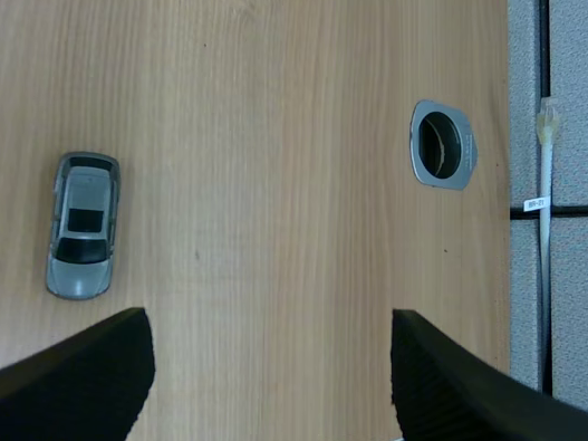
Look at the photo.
**I want to know how far the silver car is from the camera.
1. 0.07 m 2. 0.12 m 3. 0.19 m 4. 0.04 m**
3

**Along its longest axis, how long is the silver car?
1. 0.07 m 2. 0.13 m**
1

